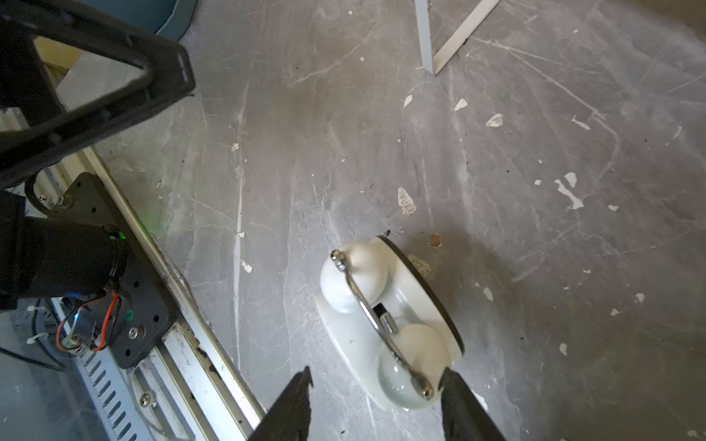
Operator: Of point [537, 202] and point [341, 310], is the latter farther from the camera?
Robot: no
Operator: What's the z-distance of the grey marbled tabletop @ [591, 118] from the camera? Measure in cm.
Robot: 19.2 centimeters
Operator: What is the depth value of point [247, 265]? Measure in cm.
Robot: 25.5 centimeters
